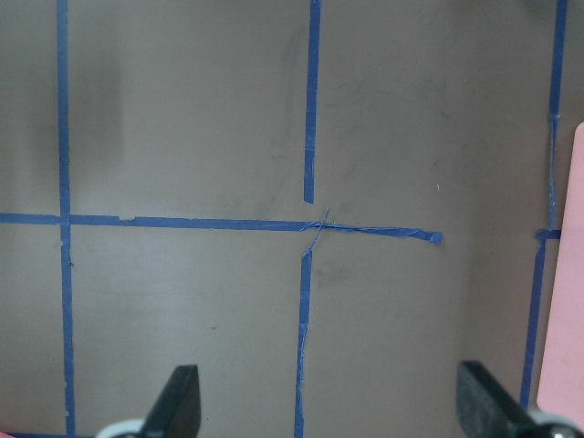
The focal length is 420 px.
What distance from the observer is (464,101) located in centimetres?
40.8

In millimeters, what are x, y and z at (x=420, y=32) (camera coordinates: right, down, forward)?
(120, -178, 401)

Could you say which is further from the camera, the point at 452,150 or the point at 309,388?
the point at 309,388

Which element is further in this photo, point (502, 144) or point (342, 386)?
point (342, 386)

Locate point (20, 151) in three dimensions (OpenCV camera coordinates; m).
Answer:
(-0.267, -0.067, 0.414)

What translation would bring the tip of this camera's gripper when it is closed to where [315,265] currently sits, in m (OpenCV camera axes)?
(0.010, -0.013, 0.265)

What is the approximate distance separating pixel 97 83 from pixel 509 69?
396mm

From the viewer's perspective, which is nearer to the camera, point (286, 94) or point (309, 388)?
point (286, 94)

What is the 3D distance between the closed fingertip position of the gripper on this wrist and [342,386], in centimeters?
30.5

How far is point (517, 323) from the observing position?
43.2 cm

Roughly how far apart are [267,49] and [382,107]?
12.3 cm

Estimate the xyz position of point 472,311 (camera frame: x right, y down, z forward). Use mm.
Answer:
(182, 93, 431)

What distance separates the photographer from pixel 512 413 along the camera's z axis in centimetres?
11.1

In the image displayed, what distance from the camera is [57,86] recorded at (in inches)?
16.02

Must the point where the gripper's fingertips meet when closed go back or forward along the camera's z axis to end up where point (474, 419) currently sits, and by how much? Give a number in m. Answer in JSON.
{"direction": "back", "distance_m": 0.030}

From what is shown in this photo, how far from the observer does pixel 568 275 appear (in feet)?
1.32

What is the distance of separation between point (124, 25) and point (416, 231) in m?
0.34

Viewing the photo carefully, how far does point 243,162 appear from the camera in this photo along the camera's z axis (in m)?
0.41

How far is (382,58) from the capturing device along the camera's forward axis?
404 mm

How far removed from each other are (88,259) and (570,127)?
1.620 ft

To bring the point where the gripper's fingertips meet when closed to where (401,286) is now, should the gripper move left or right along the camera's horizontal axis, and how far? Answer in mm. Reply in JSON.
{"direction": "right", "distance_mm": 97}

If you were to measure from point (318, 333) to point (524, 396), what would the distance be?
22.7 cm

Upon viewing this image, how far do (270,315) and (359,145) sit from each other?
19.2 cm

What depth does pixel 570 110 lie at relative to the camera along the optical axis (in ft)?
1.34

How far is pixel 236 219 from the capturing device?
1.382 ft
